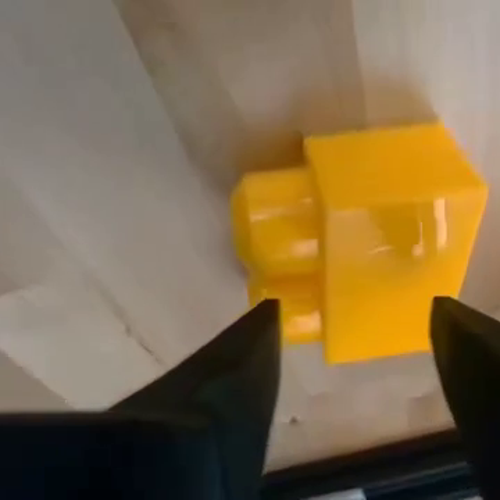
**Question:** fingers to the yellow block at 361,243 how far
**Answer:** 2.1 cm

